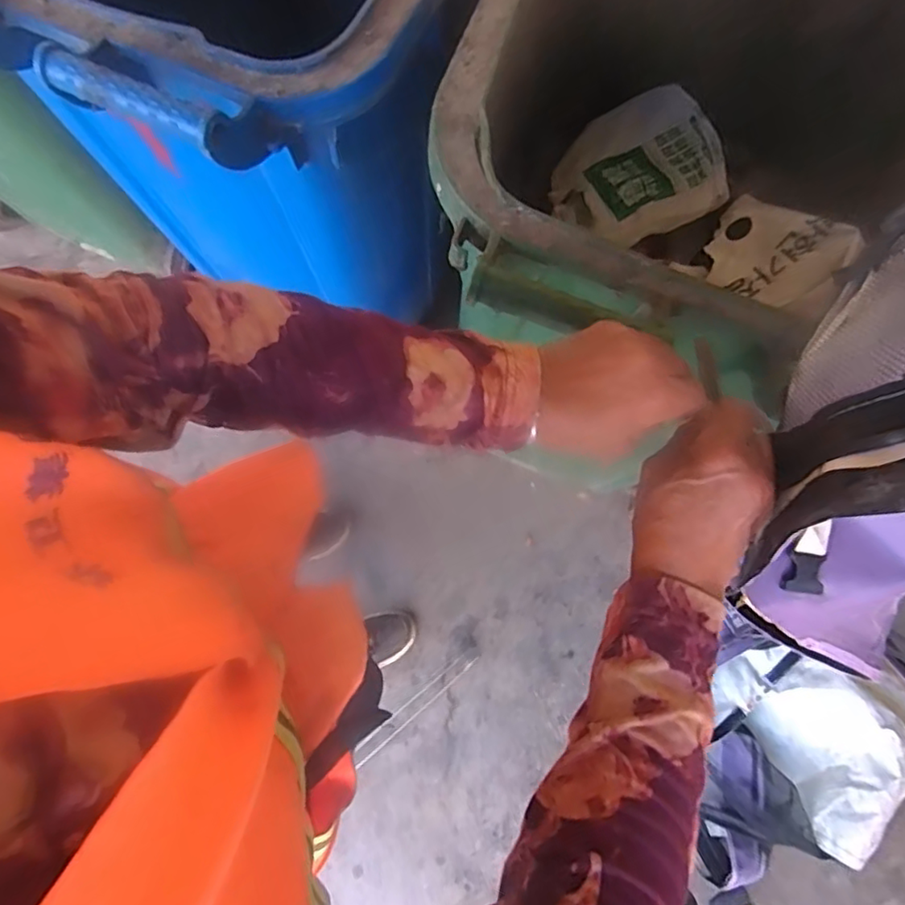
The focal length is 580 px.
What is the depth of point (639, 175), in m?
0.87
